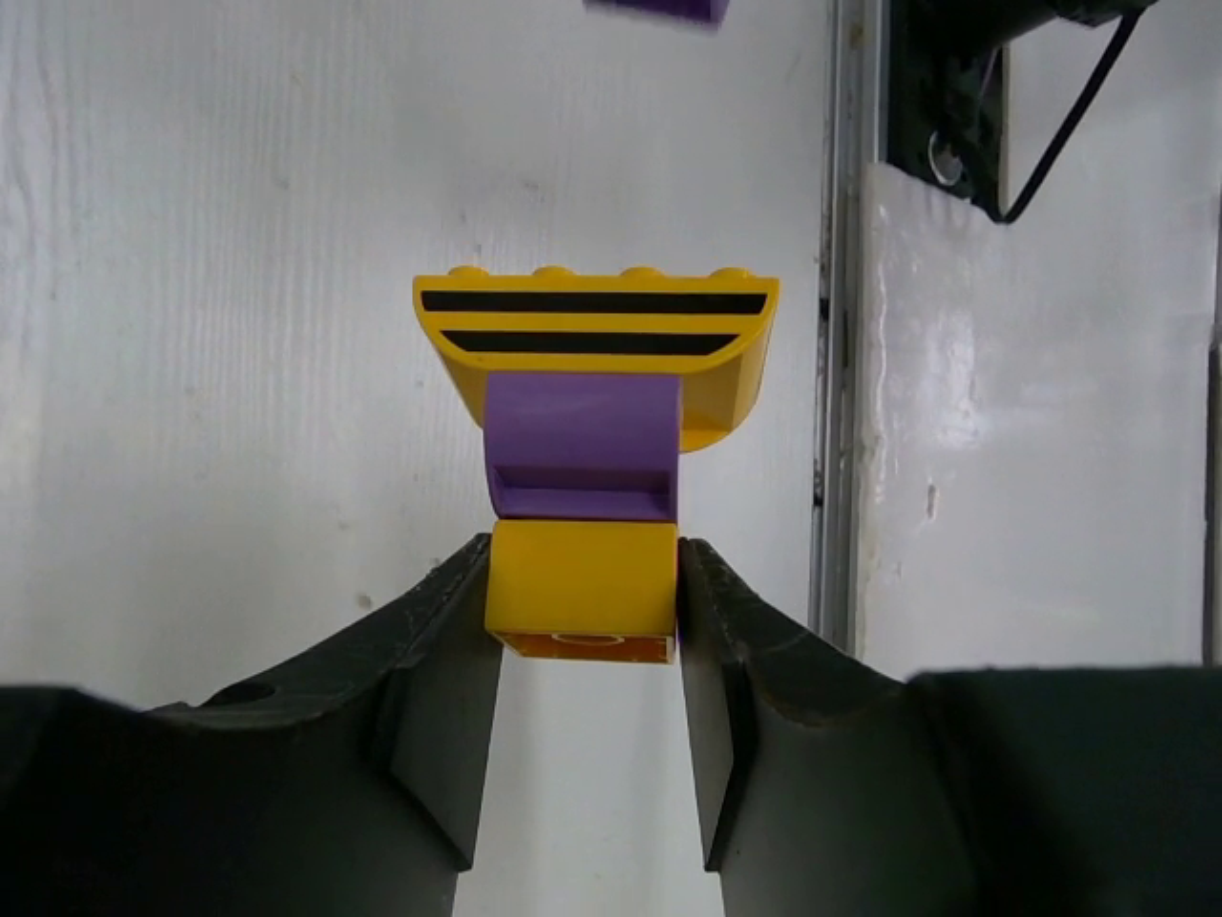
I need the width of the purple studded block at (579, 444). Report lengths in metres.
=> roughly 0.031 metres
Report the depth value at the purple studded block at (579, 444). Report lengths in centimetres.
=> The purple studded block at (579, 444) sits about 12.1 centimetres away.
